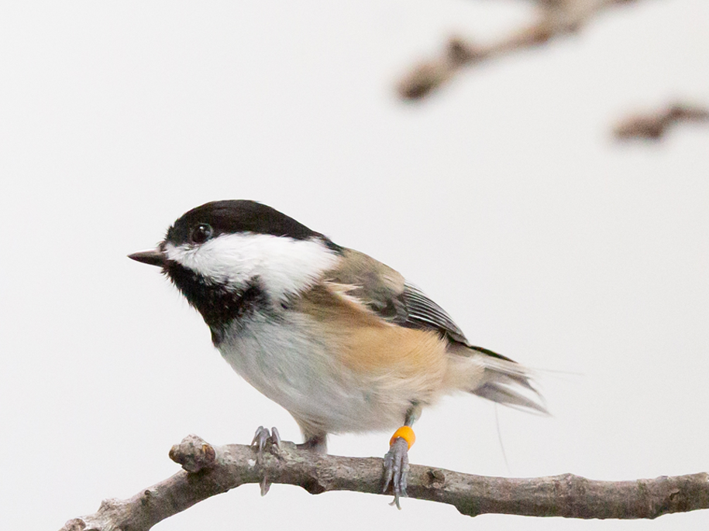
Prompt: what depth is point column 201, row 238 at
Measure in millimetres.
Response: I'd estimate 336 millimetres.

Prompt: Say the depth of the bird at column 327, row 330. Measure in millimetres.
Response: It's 338 millimetres away.

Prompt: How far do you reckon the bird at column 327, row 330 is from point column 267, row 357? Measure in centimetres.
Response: approx 1.7 centimetres

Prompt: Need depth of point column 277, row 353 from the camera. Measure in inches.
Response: Maybe 13.1 inches.

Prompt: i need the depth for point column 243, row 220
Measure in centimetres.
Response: I'd estimate 33.5 centimetres.

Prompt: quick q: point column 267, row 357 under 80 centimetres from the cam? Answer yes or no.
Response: Yes.

